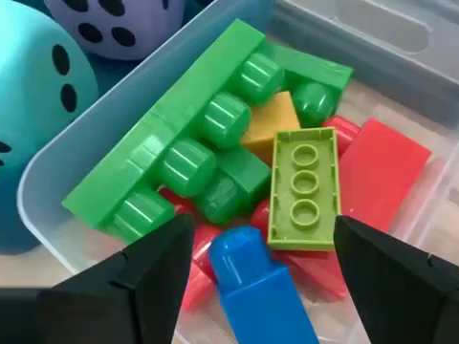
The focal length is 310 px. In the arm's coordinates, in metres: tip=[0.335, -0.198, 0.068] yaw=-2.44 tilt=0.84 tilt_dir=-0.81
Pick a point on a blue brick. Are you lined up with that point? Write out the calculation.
Blue brick: at (250, 277)
Where the gripper would land if lowered vertically: (263, 250)
Error right in the image ≈ -0.007 m
Error up in the image ≈ -0.011 m
Image right, in the arm's axes = (cos(yaw), sin(yaw)) = (cos(-2.44), sin(-2.44)) = (-0.764, -0.645)
Image up, in the arm's axes = (-sin(yaw), cos(yaw)) = (0.645, -0.764)
Move = error right · image right + error up · image up = -0.007 · (-0.764, -0.645) + (-0.011) · (0.645, -0.764) = (-0.002, 0.013) m
Goal = tip + move = (0.335, -0.198) + (-0.002, 0.013) = (0.333, -0.185) m
Distance to move = √((-0.002)² + 0.013²) = 0.013 m
Lined up (within 0.02 m)? 0.013 < 0.02, so yes
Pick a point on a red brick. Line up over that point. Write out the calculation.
Red brick: at (383, 157)
Where the gripper would land if lowered vertically: (263, 250)
Error right in the image ≈ 0.066 m
Error up in the image ≈ 0.052 m
Image right, in the arm's axes = (cos(yaw), sin(yaw)) = (cos(-2.44), sin(-2.44)) = (-0.764, -0.645)
Image up, in the arm's axes = (-sin(yaw), cos(yaw)) = (0.645, -0.764)
Move = error right · image right + error up · image up = 0.066 · (-0.764, -0.645) + 0.052 · (0.645, -0.764) = (-0.017, -0.082) m
Goal = tip + move = (0.335, -0.198) + (-0.017, -0.082) = (0.318, -0.280) m
Distance to move = √((-0.017)² + (-0.082)²) = 0.084 m
Lined up already (within 0.02 m)? 0.084 ≥ 0.02, so no
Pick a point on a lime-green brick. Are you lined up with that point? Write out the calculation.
Lime-green brick: at (305, 189)
Where the gripper would land if lowered vertically: (263, 250)
Error right in the image ≈ 0.022 m
Error up in the image ≈ 0.030 m
Image right, in the arm's axes = (cos(yaw), sin(yaw)) = (cos(-2.44), sin(-2.44)) = (-0.764, -0.645)
Image up, in the arm's axes = (-sin(yaw), cos(yaw)) = (0.645, -0.764)
Move = error right · image right + error up · image up = 0.022 · (-0.764, -0.645) + 0.030 · (0.645, -0.764) = (0.003, -0.037) m
Goal = tip + move = (0.335, -0.198) + (0.003, -0.037) = (0.338, -0.235) m
Distance to move = √(0.003² + (-0.037)²) = 0.037 m
Lined up (within 0.02 m)? 0.037 ≥ 0.02, so no
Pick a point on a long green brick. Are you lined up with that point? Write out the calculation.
Long green brick: at (184, 143)
Where the gripper would land if lowered vertically: (263, 250)
Error right in the image ≈ -0.037 m
Error up in the image ≈ 0.048 m
Image right, in the arm's axes = (cos(yaw), sin(yaw)) = (cos(-2.44), sin(-2.44)) = (-0.764, -0.645)
Image up, in the arm's axes = (-sin(yaw), cos(yaw)) = (0.645, -0.764)
Move = error right · image right + error up · image up = -0.037 · (-0.764, -0.645) + 0.048 · (0.645, -0.764) = (0.059, -0.013) m
Goal = tip + move = (0.335, -0.198) + (0.059, -0.013) = (0.394, -0.211) m
Distance to move = √(0.059² + (-0.013)²) = 0.060 m
Lined up (within 0.02 m)? 0.060 ≥ 0.02, so no
